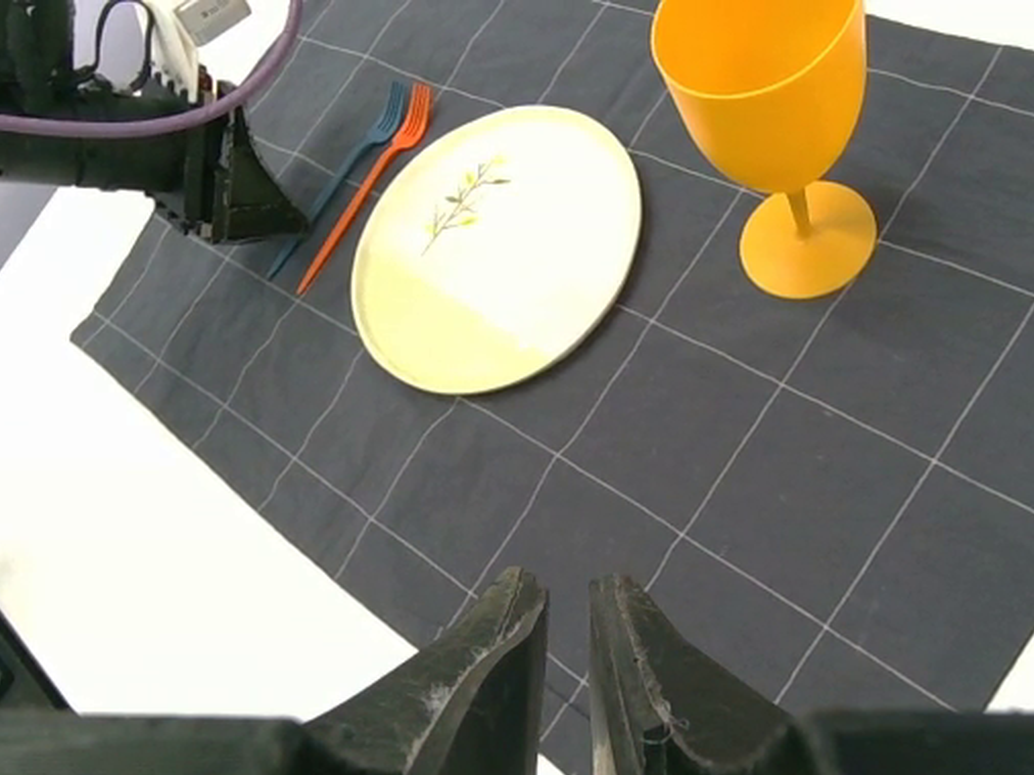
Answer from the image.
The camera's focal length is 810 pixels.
- the plate seen at (x=495, y=250) real width: 0.211 meters.
- camera depth of the orange fork seen at (x=417, y=107): 0.595 meters.
